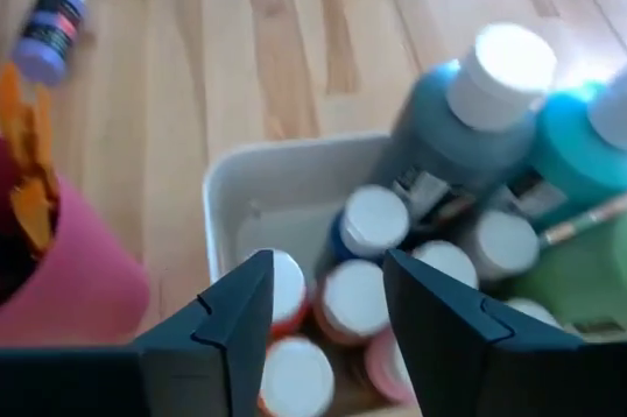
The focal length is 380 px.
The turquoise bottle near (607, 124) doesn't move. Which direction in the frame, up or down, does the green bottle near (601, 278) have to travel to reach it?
up

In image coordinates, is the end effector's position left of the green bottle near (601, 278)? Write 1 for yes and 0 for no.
1

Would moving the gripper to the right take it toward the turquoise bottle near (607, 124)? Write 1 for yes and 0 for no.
1

